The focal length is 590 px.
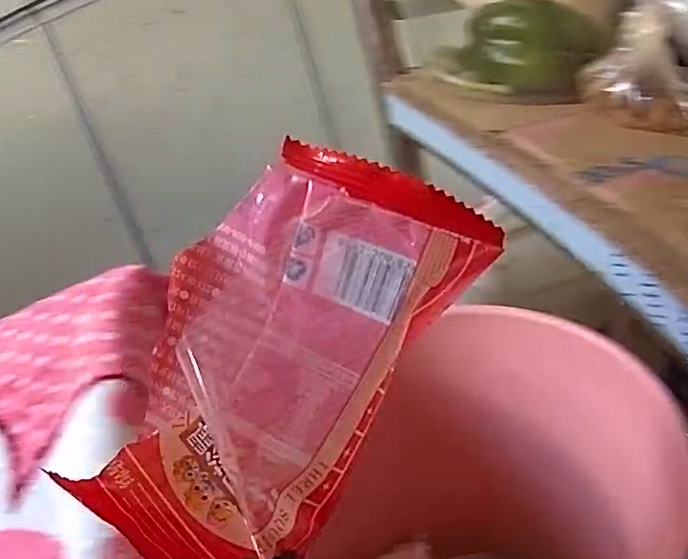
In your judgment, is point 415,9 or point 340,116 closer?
point 415,9

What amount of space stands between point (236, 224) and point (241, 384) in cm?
4.6

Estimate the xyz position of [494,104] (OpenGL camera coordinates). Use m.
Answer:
(0.114, 0.136, -0.426)

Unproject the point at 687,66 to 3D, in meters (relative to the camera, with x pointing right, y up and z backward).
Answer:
(0.241, 0.164, -0.347)

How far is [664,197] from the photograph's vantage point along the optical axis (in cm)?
26.5

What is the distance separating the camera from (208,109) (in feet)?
3.215

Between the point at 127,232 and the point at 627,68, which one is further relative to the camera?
the point at 127,232

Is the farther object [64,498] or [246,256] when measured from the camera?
[64,498]

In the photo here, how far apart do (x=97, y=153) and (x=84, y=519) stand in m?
0.881

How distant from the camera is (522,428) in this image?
13.31 inches

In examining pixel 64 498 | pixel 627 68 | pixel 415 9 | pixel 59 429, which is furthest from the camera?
pixel 415 9

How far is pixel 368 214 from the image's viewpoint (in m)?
0.146

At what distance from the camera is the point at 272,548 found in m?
0.110

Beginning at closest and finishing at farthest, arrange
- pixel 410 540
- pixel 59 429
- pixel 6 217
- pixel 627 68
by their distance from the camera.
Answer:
pixel 59 429 → pixel 627 68 → pixel 410 540 → pixel 6 217

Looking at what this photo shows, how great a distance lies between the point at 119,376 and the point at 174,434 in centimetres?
15.5

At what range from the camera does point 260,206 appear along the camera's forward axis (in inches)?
6.20

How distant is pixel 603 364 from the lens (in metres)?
0.279

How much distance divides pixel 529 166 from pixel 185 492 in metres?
0.288

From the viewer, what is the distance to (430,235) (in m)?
0.141

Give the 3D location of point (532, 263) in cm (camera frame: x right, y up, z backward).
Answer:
(17.6, 2.1, -53.5)

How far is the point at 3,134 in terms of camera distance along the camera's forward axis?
2.898ft

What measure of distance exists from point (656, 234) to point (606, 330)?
1.262 ft

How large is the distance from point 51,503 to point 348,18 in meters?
0.938
